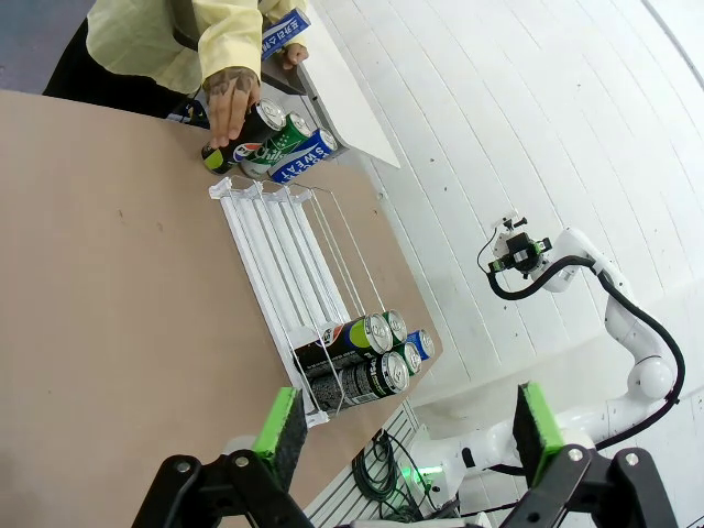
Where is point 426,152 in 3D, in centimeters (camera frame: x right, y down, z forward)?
(38.6, -60.5, 198.8)

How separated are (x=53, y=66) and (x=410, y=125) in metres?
1.81

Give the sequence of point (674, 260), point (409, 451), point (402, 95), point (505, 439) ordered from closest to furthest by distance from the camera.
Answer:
point (505, 439) → point (409, 451) → point (674, 260) → point (402, 95)

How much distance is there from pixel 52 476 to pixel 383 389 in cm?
39.2

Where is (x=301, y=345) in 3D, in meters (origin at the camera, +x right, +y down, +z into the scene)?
(-0.070, 0.107, 0.548)

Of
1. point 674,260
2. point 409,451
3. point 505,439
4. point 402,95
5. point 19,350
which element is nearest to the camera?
point 19,350

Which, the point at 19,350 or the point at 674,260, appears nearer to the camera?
the point at 19,350

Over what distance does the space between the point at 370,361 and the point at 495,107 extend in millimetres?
1744

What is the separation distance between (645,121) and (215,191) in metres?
1.95

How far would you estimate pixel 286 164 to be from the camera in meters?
0.71

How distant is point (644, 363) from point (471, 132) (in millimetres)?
1474

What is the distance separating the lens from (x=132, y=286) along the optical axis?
0.39m

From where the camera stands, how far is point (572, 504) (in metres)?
0.08

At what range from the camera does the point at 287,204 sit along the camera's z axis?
0.72 m

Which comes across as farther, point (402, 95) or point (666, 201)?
point (402, 95)

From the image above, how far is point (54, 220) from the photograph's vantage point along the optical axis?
1.083 feet

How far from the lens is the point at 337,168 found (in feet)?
3.35

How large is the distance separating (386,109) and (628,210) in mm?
1363

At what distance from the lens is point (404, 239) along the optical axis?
2.08m

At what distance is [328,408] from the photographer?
0.54 m

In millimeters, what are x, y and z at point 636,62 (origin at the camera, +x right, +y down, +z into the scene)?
(1422, -1034, 1434)

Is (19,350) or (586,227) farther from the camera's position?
(586,227)

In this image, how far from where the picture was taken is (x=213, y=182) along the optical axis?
0.58 meters
